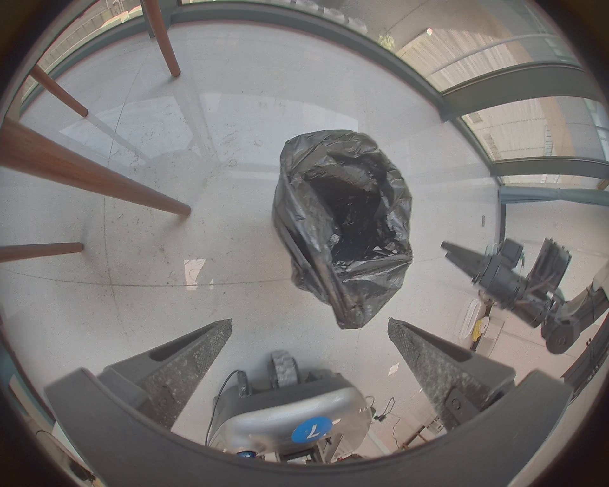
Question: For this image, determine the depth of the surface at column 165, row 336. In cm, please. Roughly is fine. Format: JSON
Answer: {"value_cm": 35}

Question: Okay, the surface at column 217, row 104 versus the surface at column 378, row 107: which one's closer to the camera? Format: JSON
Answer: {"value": "surface at column 217, row 104"}

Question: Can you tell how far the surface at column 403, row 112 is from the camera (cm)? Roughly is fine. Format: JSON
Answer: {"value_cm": 59}

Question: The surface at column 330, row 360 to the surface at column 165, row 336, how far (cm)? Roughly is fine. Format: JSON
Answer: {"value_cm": 56}

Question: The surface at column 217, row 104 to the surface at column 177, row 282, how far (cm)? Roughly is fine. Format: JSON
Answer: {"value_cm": 49}

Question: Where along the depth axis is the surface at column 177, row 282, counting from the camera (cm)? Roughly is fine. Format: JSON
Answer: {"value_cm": 36}

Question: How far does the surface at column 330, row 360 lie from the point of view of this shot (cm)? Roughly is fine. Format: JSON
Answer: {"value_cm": 54}

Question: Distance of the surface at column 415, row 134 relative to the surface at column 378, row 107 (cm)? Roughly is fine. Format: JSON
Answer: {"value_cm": 27}

